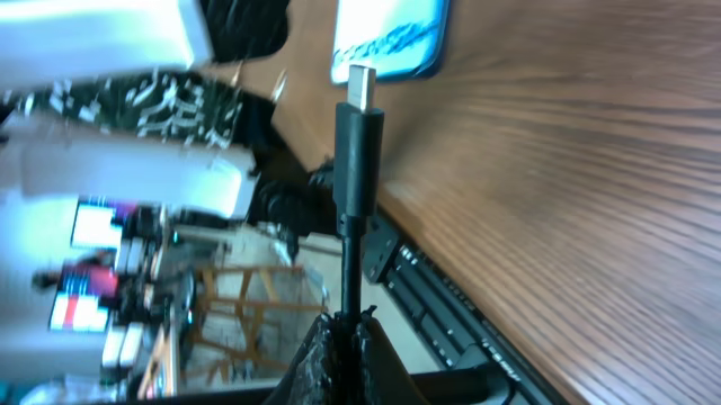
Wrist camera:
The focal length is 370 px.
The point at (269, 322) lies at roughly 260 centimetres from the camera.
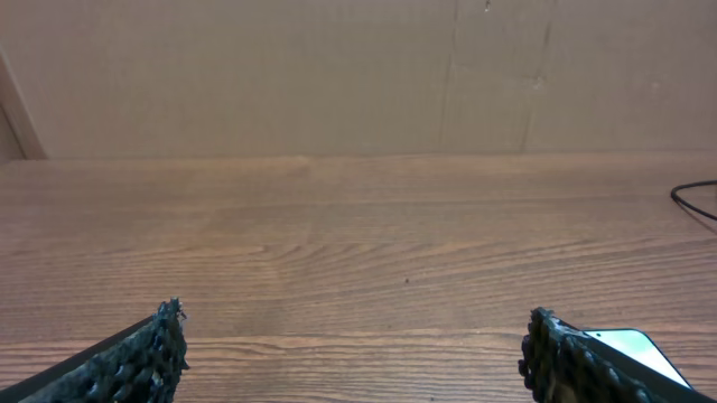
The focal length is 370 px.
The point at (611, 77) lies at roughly 58 centimetres from the camera.
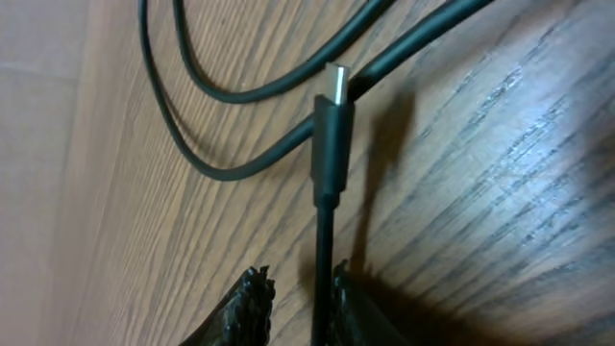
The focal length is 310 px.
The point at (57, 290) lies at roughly 47 centimetres from the camera.
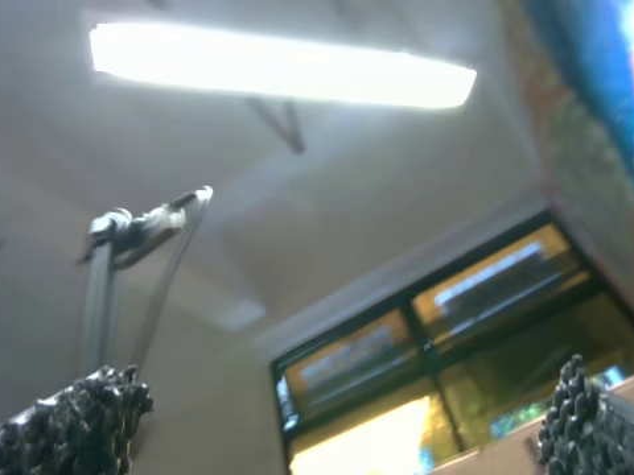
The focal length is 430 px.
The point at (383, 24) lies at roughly 199 centimetres from the camera.
